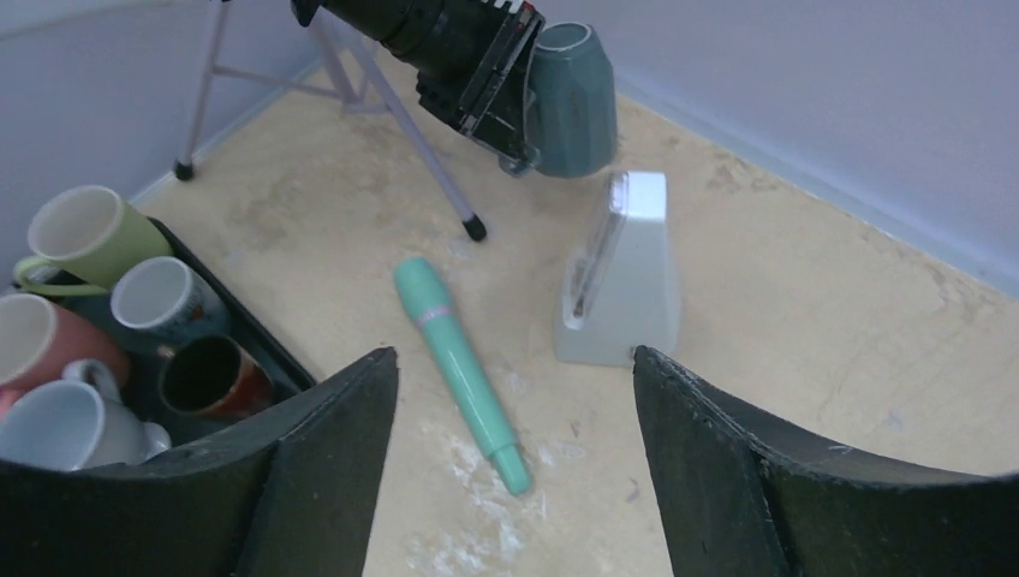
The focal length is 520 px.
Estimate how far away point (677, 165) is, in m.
0.581
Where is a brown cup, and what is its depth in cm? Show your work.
Position in the image: (214, 381)
Opposite edges: (216, 335), (216, 418)
Size in the image = 418 − 335 = 83 px
Physical size ≈ 6.9 cm
Depth = focal length × physical size ÷ size in the image = 520 × 6.9 ÷ 83 = 43.2 cm
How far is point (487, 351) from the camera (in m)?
0.498
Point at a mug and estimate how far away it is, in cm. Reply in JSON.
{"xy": [94, 237], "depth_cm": 49.4}
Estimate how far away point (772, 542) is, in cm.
7.3
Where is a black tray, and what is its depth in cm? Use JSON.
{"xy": [291, 379], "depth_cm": 49.6}
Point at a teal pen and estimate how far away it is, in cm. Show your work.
Position in the image: (422, 291)
Opposite edges: (406, 259), (522, 492)
Size in the image = √((522 − 406)² + (492 − 259)²) = 260 px
Physical size ≈ 23.4 cm
Depth = focal length × physical size ÷ size in the image = 520 × 23.4 ÷ 260 = 46.8 cm
